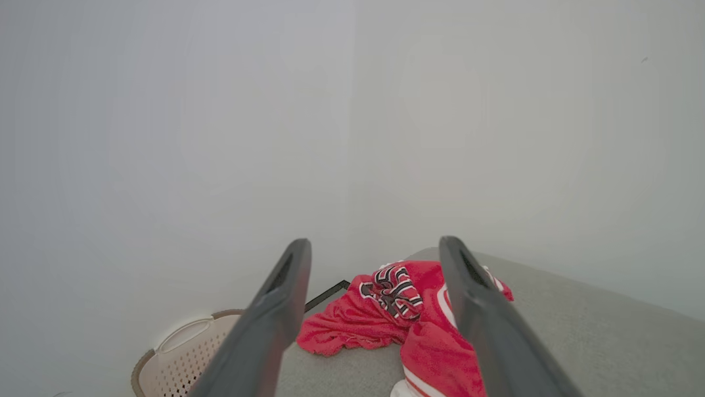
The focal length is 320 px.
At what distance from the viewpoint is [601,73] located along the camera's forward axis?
18.79 inches

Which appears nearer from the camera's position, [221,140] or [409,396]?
[409,396]

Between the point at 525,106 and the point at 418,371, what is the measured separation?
49.7 centimetres

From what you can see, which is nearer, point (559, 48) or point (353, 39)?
point (559, 48)

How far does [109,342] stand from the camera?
544 millimetres

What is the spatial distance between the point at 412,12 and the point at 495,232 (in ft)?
1.585

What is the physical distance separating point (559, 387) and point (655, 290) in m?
0.686

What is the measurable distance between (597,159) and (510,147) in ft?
0.472

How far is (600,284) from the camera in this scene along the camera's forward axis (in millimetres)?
562

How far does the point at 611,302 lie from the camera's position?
0.384 meters

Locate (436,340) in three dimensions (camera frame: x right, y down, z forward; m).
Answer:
(0.072, 0.121, 0.271)

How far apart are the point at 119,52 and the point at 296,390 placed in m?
0.499

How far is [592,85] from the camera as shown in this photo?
48.9cm

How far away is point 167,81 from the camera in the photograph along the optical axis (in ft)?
1.697

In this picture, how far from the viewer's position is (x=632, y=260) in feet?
1.713

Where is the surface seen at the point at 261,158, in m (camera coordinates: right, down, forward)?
(-0.185, -0.083, 0.679)

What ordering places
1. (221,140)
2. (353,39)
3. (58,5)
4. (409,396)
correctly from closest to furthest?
(409,396), (58,5), (221,140), (353,39)

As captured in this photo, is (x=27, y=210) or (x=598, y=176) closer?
(x=27, y=210)

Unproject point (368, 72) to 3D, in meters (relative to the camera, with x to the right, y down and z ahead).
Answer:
(0.037, -0.292, 0.748)

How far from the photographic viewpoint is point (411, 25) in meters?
0.648

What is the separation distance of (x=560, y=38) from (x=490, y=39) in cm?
11.5

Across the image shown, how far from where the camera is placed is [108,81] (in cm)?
46.4

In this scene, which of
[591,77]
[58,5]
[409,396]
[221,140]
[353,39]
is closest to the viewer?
[409,396]
